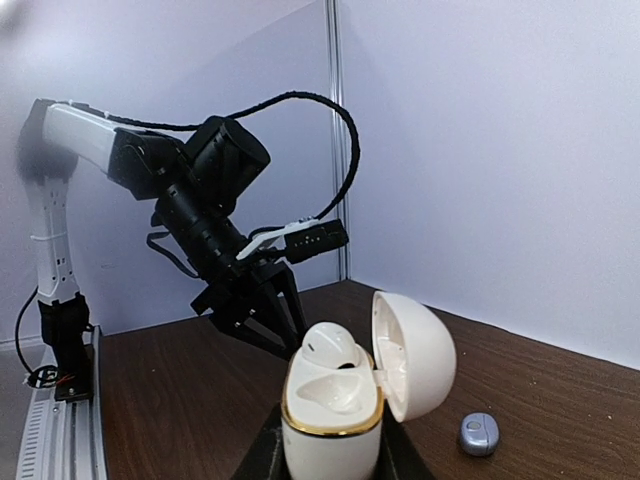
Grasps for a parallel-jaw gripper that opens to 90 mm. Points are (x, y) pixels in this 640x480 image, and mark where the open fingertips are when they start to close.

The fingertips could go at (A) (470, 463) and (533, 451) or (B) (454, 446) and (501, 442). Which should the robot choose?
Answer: B

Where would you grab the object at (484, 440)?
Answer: [[449, 434], [505, 445]]

